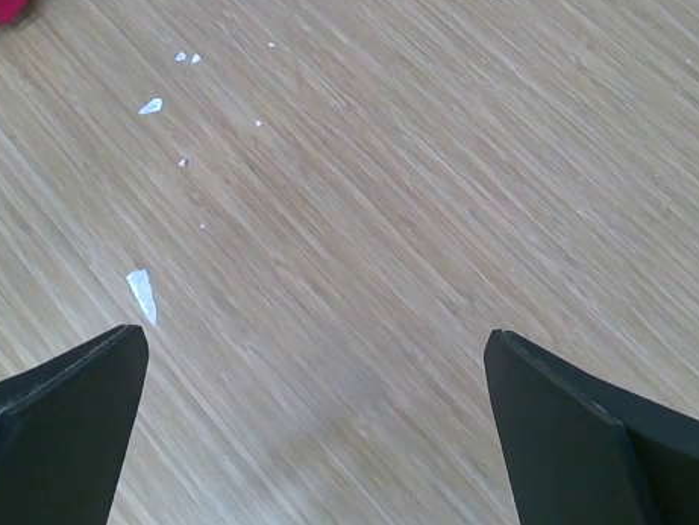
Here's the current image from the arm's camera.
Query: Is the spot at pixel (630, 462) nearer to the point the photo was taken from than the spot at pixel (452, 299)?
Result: yes
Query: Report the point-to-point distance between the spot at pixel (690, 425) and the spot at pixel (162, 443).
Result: 29 centimetres
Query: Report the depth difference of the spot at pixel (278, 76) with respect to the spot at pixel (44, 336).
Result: 5 centimetres
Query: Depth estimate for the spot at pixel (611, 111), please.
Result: 39 centimetres
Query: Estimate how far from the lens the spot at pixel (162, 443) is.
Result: 32 centimetres
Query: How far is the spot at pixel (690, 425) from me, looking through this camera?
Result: 9 centimetres
